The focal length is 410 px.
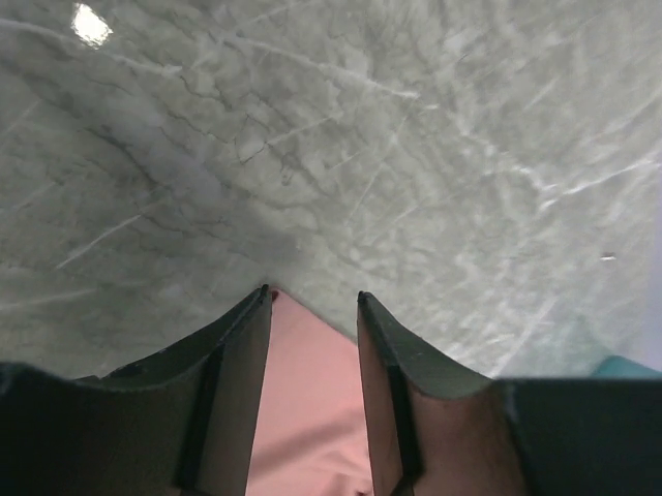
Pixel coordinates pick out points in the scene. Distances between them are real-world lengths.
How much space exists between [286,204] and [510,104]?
0.14 m

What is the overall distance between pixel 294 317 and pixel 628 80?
290mm

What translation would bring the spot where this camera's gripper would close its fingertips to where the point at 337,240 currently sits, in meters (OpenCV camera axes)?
(0.010, -0.023, 0.048)

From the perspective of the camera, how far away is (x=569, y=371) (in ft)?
1.84

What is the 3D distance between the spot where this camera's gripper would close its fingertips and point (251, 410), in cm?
4.6

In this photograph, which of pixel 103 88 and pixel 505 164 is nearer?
pixel 103 88

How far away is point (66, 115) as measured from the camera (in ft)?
0.38

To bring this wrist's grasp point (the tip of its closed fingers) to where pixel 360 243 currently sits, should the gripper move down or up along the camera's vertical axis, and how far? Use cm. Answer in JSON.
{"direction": "up", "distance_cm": 2.1}

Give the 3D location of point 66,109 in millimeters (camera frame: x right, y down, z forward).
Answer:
(-75, -41, 115)

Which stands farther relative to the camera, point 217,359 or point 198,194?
point 198,194

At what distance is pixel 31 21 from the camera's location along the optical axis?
0.10m

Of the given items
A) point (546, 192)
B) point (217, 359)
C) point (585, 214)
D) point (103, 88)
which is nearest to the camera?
point (217, 359)

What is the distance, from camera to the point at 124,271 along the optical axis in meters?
0.15

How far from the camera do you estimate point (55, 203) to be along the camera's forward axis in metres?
0.12

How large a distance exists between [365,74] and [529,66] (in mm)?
112

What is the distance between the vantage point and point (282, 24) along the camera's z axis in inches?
5.40

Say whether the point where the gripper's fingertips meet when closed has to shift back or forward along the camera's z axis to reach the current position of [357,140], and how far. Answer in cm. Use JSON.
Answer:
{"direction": "forward", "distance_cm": 2.8}

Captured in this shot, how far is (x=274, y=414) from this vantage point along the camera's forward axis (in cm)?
23.0

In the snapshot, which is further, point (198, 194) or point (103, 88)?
point (198, 194)

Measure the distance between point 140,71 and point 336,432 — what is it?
0.24m

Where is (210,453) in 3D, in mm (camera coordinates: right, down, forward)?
(-23, 39, 78)

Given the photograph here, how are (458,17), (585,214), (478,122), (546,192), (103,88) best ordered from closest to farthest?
(103,88)
(458,17)
(478,122)
(546,192)
(585,214)

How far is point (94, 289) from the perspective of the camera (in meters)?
0.14

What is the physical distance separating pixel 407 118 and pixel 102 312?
0.15m

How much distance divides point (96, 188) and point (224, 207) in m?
0.04

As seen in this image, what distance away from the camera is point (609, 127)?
0.995ft

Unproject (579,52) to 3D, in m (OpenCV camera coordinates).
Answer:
(0.149, -0.118, 0.238)
